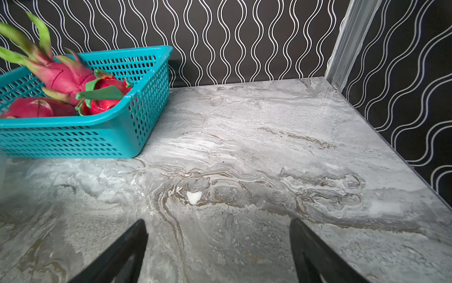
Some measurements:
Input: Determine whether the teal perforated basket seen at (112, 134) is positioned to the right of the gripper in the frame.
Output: nope
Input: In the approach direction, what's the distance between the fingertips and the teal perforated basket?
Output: 135mm more.
